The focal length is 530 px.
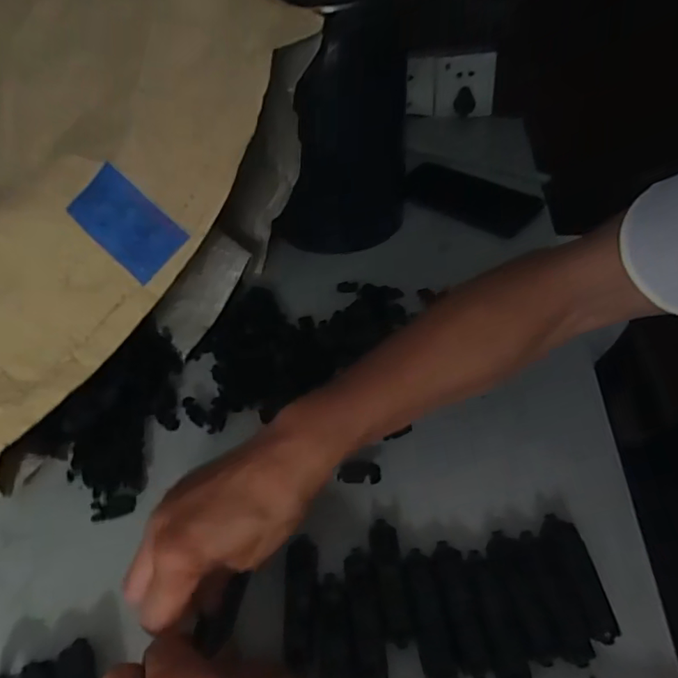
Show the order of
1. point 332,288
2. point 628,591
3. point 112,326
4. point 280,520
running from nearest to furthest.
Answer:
point 280,520
point 628,591
point 112,326
point 332,288

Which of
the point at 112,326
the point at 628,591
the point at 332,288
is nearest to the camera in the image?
the point at 628,591

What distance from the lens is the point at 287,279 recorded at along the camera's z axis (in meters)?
0.538

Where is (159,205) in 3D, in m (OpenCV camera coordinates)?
(-0.136, -0.101, 0.404)

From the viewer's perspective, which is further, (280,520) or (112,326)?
(112,326)

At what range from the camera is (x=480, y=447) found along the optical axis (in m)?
0.389

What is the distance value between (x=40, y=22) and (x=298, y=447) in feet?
1.588

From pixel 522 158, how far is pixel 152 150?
59.8cm

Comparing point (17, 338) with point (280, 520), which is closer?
point (280, 520)

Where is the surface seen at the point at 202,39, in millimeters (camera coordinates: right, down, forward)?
(-106, -232, 412)

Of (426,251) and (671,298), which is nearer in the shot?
(671,298)

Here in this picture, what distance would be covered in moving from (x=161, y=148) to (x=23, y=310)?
6.36 inches

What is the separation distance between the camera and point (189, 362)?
1.532 feet

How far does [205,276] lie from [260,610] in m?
0.281

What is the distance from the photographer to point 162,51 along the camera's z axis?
0.428 m

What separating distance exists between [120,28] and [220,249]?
7.95 inches

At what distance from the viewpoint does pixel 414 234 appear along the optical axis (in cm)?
57.0

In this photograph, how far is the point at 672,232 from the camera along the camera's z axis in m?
0.284

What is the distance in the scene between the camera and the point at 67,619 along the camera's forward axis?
0.328 m

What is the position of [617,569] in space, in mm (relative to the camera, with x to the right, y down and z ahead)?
(167, 138, 319)

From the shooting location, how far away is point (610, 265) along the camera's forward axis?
0.311m

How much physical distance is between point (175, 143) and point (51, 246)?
4.86 inches

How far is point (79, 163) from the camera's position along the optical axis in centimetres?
41.4
